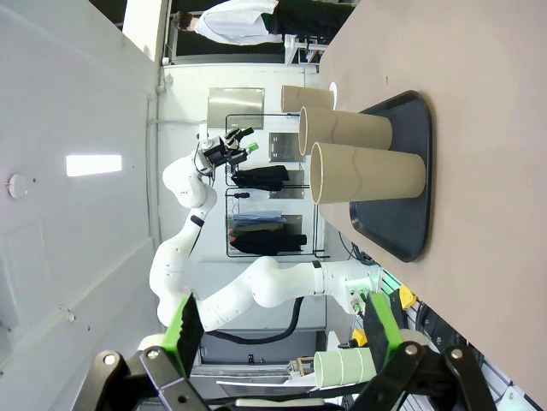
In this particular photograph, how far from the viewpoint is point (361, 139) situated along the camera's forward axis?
1.657ft

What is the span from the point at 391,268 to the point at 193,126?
4083 millimetres

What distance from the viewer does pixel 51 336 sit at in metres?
1.684

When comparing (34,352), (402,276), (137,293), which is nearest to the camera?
(402,276)

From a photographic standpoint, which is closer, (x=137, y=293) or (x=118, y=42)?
(x=118, y=42)

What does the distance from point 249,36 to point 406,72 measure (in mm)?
2284

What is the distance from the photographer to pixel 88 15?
2020 millimetres

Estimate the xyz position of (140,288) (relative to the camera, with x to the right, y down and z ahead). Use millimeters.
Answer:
(-1686, 915, 3486)

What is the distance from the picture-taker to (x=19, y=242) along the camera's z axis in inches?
58.04

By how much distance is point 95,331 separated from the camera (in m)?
2.314

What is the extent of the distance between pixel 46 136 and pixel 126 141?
1456 millimetres

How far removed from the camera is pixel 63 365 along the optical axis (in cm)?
174.5

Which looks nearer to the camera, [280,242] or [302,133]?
[302,133]

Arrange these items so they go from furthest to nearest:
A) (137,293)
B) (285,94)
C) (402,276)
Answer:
(137,293) → (285,94) → (402,276)

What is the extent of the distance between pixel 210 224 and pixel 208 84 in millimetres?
2005

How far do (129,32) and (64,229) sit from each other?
3.171 meters

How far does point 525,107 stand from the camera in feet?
0.688

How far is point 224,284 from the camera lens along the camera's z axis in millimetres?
4309

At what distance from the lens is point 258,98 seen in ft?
13.529

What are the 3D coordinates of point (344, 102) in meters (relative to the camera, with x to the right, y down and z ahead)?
(0.180, -0.302, 0.789)

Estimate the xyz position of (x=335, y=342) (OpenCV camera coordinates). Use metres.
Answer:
(0.240, 0.532, 1.206)

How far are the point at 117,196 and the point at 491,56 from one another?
3.381m

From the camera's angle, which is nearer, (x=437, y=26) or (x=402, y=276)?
(x=437, y=26)
